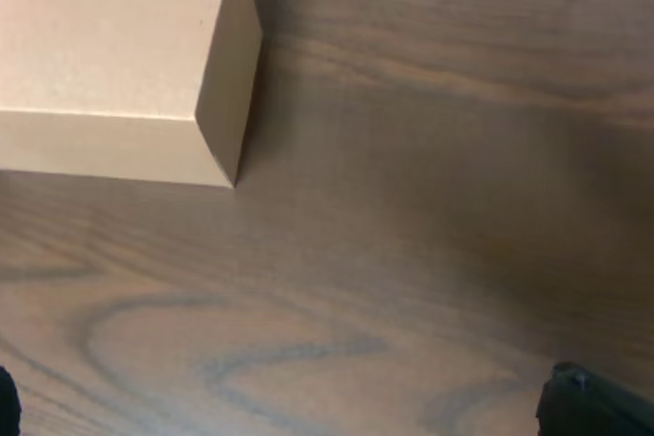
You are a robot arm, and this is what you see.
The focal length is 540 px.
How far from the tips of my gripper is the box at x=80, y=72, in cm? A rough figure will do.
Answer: Approx. 26 centimetres
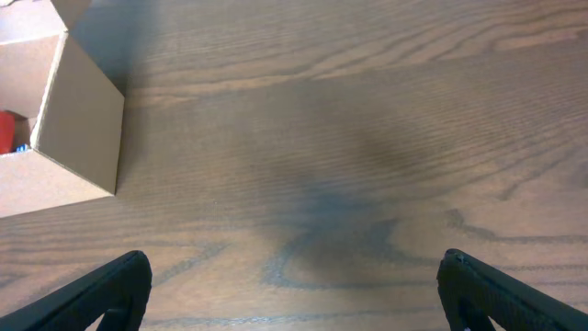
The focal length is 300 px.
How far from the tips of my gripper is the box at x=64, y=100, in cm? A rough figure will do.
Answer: Approx. 27 centimetres
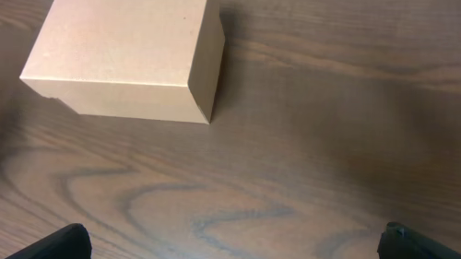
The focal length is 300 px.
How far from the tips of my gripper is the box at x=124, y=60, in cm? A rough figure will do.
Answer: Approx. 26 centimetres
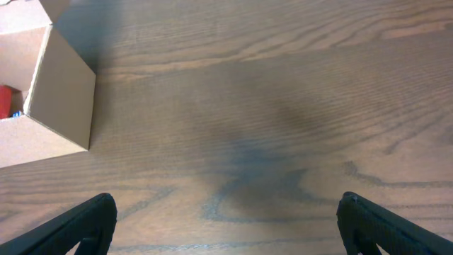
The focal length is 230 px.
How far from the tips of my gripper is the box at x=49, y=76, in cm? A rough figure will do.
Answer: Approx. 27 centimetres
